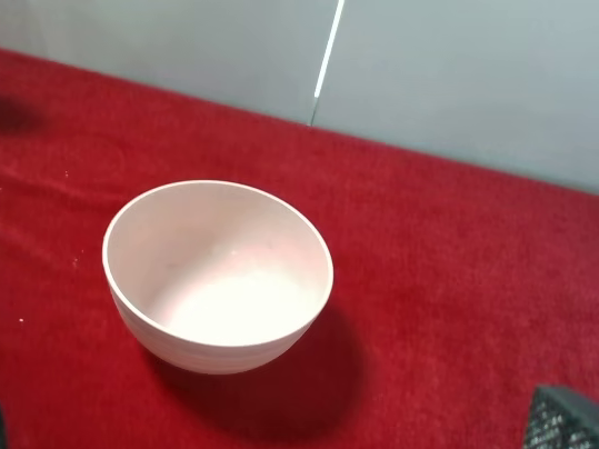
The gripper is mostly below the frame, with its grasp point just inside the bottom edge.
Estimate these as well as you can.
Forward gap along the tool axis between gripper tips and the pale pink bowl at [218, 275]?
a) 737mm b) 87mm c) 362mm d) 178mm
c
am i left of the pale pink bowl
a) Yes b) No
b
